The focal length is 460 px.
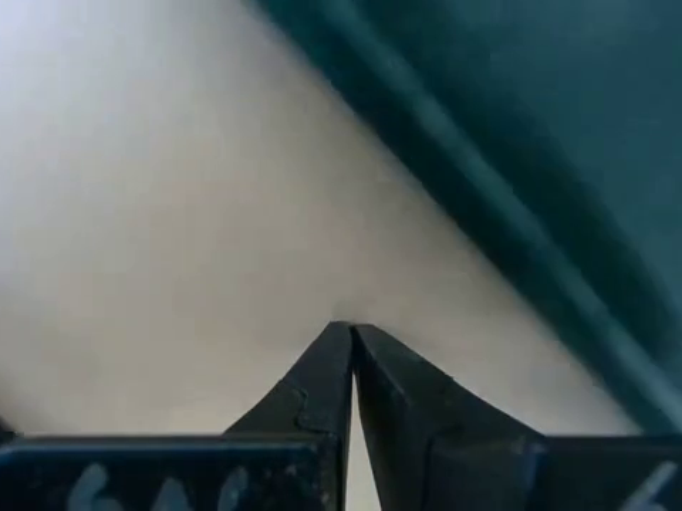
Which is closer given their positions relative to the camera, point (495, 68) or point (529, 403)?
point (495, 68)

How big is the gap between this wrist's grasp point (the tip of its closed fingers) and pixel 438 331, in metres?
0.028

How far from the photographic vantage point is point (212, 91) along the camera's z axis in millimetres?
97

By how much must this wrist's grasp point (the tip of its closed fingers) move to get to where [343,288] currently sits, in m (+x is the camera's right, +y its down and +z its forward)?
(-0.003, -0.012, 0.009)

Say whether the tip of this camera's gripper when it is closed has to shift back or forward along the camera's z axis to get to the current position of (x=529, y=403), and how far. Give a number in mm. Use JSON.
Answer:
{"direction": "forward", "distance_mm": 24}

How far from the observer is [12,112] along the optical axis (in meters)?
0.095

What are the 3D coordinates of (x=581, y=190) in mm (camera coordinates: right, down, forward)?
(54, -15, 108)

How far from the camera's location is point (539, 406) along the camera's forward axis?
0.135 m

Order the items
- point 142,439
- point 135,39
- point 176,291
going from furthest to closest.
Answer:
point 176,291 → point 135,39 → point 142,439

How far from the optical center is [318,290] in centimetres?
11.8

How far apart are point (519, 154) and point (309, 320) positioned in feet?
0.212

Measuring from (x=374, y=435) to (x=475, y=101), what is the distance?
0.232ft

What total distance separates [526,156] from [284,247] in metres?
0.059

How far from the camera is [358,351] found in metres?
0.092

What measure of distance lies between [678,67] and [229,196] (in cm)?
9.8

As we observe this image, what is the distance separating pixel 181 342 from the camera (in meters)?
0.122

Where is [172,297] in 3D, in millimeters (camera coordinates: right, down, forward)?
(-44, 11, 116)

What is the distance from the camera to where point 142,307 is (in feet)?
0.382

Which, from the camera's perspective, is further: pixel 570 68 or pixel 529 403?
pixel 529 403

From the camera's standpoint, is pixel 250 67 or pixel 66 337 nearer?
pixel 250 67

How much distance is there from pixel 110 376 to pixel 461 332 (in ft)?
0.321

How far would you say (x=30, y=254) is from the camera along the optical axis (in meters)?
0.108

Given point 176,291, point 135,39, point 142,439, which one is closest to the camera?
point 142,439

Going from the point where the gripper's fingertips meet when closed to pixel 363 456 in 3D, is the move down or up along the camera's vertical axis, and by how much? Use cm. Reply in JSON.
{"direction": "down", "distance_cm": 4.1}

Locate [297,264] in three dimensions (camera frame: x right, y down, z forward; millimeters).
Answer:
(-11, 2, 115)

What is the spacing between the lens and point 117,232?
0.108 metres
